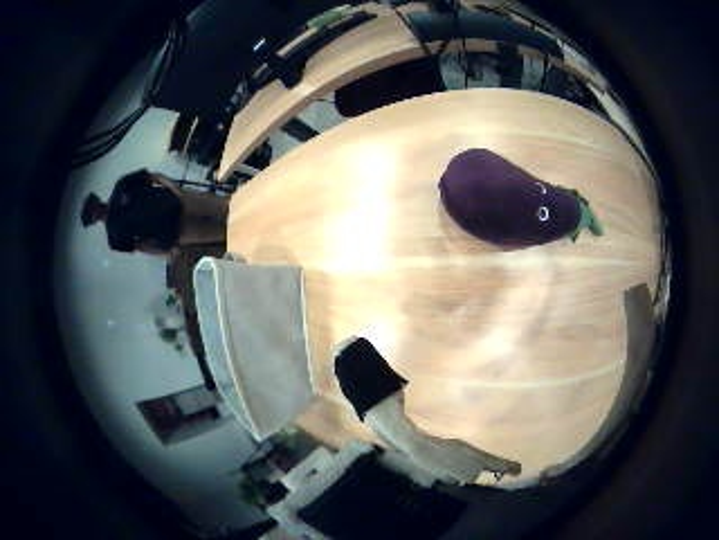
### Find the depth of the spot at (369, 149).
around 0.244 meters

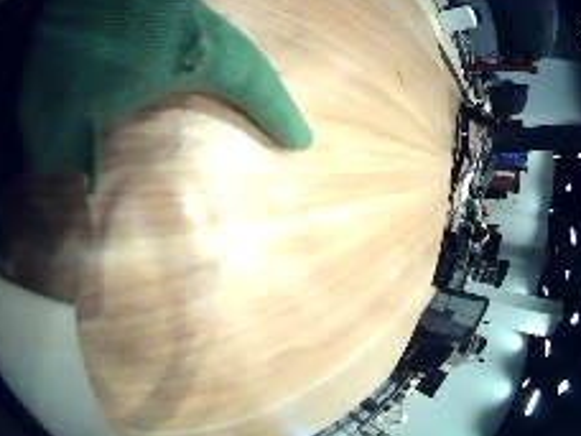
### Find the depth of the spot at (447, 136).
around 0.204 meters

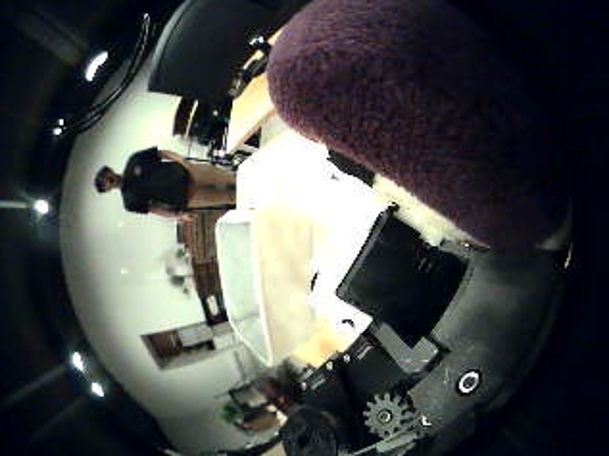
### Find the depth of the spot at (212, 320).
around 1.988 meters

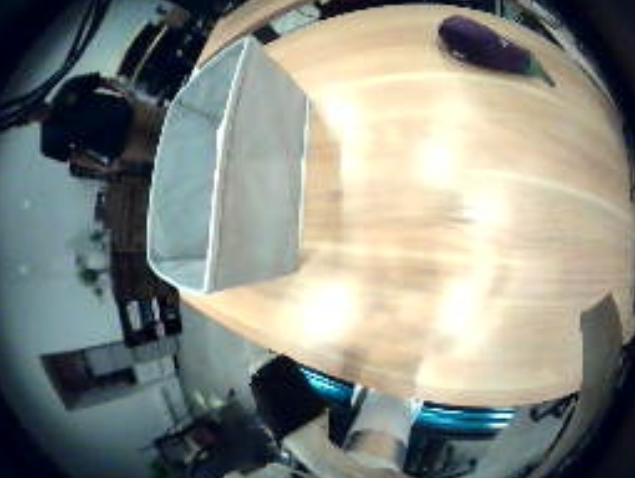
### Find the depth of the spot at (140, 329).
around 1.559 meters

